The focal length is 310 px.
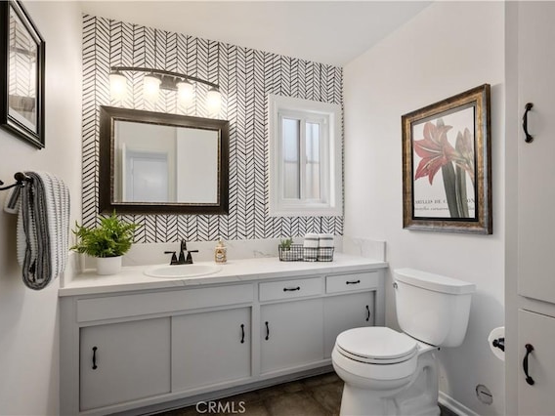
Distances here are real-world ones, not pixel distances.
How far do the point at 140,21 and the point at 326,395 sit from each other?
110 inches

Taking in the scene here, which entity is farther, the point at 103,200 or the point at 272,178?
the point at 272,178

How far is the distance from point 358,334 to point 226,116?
1804mm

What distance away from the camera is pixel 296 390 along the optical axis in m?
2.07

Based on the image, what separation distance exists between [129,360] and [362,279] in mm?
1590

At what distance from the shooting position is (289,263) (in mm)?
2337

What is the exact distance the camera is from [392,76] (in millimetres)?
2315

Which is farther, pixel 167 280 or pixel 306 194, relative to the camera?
pixel 306 194

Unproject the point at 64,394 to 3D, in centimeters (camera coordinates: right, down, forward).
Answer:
(-108, 94, 158)

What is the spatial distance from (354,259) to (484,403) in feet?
3.78

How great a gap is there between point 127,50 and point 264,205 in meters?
1.49

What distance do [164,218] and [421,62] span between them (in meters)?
2.05

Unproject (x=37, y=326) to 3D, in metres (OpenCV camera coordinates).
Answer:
(-0.94, 0.46, 1.22)

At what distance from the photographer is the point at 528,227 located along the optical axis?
0.91m

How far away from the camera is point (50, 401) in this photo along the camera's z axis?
4.56 ft

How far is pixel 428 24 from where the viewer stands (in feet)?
6.62

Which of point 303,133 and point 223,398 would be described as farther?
point 303,133

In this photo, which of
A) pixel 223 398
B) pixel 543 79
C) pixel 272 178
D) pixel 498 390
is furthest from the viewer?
pixel 272 178

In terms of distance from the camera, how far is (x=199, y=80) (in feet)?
7.42

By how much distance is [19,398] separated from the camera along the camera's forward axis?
1.02 metres

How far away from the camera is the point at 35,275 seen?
3.14ft

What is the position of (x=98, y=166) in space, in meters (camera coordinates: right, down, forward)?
(-1.21, -0.28, 2.11)

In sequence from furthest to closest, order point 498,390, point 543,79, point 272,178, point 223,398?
1. point 272,178
2. point 223,398
3. point 498,390
4. point 543,79
